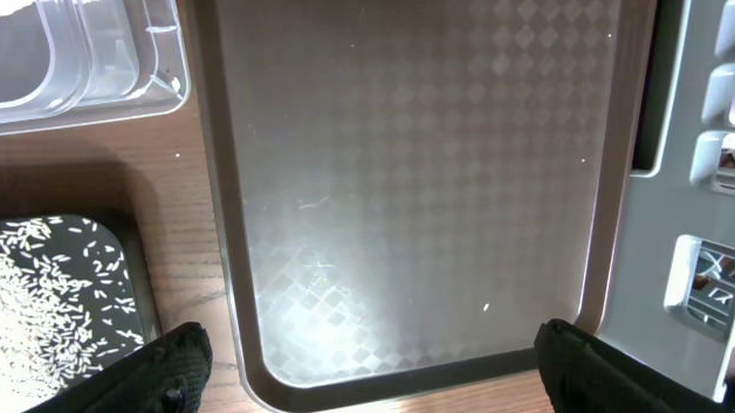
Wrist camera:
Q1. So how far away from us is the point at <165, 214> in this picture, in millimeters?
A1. ~242 millimeters

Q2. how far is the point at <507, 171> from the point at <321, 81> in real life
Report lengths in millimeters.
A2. ~149 millimeters

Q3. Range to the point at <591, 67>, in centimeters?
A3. ~27.3 centimeters

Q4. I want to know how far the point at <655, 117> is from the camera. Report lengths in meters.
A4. ~0.266 meters

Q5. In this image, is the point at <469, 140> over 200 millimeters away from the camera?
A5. Yes

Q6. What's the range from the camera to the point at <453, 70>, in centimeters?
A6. ~25.3 centimeters

